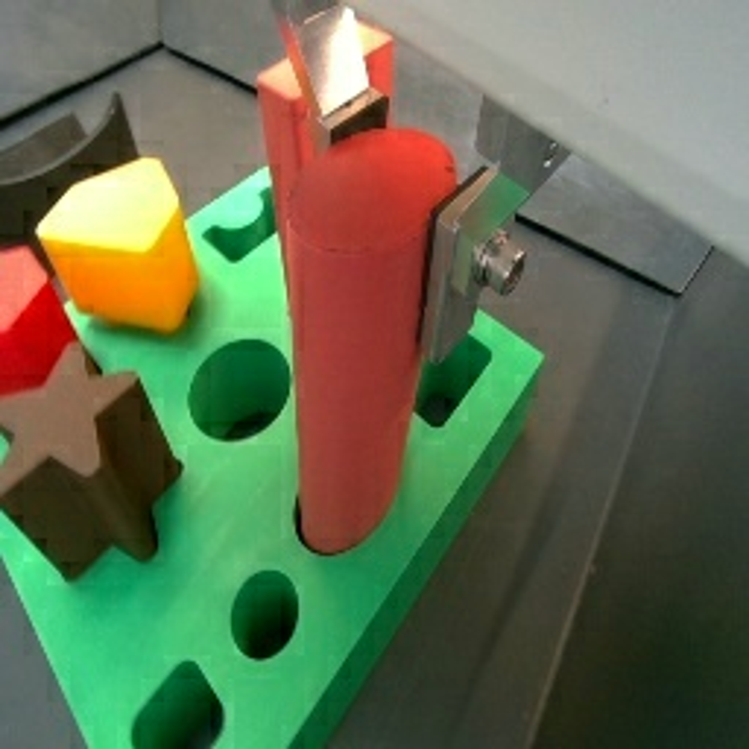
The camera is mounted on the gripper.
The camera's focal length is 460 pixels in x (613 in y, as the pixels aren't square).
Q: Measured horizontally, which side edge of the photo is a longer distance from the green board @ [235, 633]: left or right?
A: right
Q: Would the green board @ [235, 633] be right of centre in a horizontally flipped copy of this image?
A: yes
